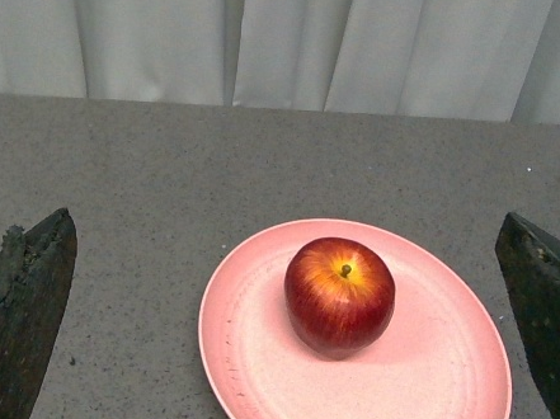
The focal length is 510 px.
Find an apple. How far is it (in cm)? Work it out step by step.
Position in the image: (339, 283)
Endpoints: (339, 238), (339, 358)
Size in pixels = 358 − 238 = 120 px
Actual size ≈ 8.5 cm
Distance = focal length × actual size ÷ size in pixels = 510 × 8.5 ÷ 120 = 36.1 cm
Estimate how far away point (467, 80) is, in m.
0.680
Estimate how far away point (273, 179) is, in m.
0.570
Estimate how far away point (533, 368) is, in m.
0.090
